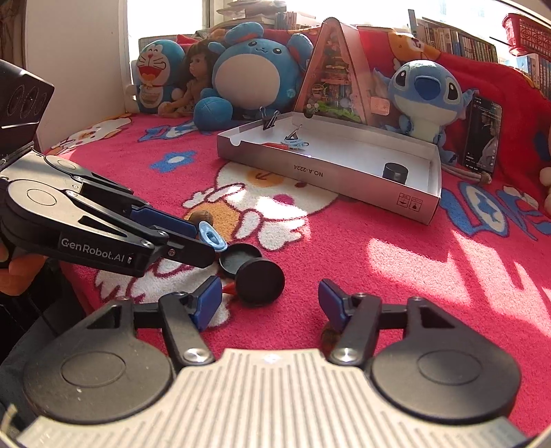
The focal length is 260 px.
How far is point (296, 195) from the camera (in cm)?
28.2
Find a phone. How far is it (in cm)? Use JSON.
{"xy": [485, 134], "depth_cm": 35.8}
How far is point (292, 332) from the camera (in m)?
0.151
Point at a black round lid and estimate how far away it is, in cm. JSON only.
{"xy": [259, 280], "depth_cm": 15.5}
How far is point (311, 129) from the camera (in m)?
0.489
